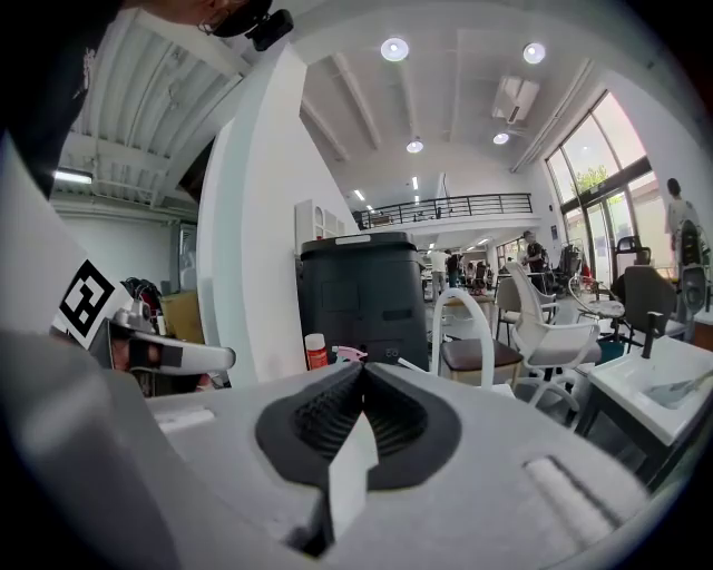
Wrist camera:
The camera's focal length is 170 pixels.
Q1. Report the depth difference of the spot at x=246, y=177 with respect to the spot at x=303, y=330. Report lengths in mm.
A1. -301

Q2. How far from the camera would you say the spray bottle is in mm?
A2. 433

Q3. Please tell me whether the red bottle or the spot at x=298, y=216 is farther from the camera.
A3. spot at x=298, y=216

